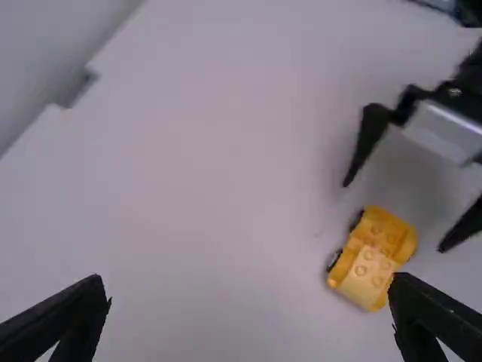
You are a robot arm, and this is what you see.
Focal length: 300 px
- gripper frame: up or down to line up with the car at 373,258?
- Shift down.
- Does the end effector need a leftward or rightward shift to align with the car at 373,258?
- I'm going with right.
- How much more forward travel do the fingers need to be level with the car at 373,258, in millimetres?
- Looks like 139 millimeters.
